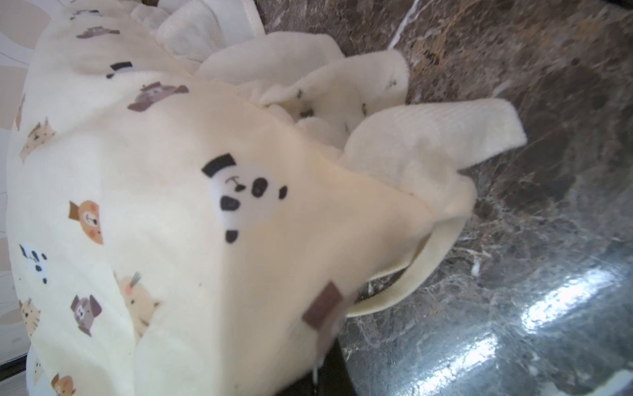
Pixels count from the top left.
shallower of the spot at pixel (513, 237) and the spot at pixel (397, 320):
The spot at pixel (513, 237).
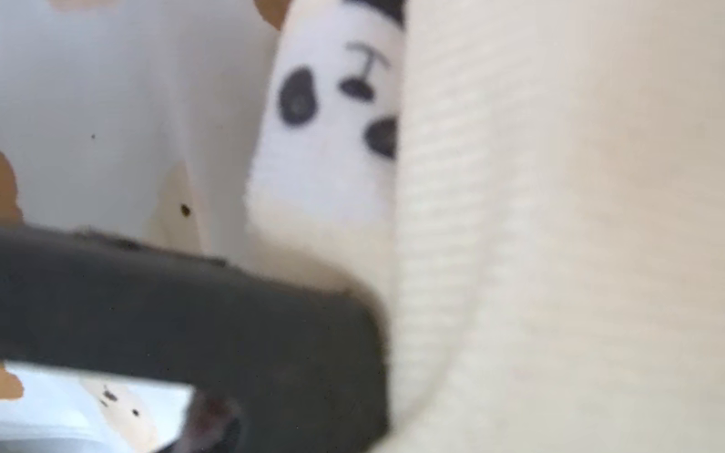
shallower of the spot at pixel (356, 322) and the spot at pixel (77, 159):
The spot at pixel (356, 322).
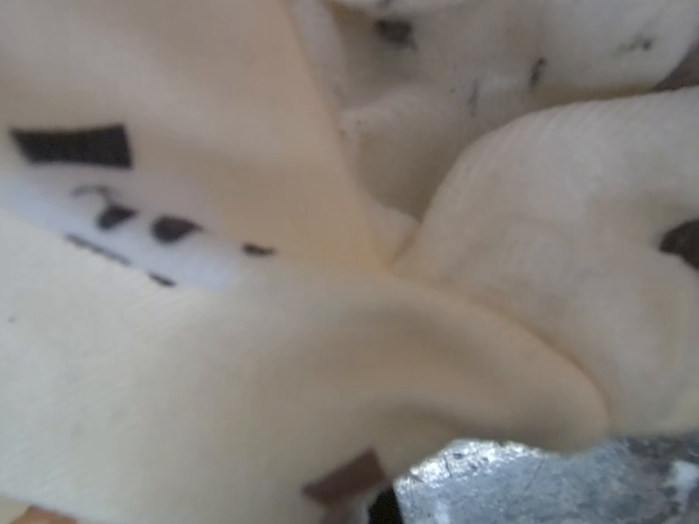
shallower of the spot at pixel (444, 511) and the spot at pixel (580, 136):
The spot at pixel (580, 136).
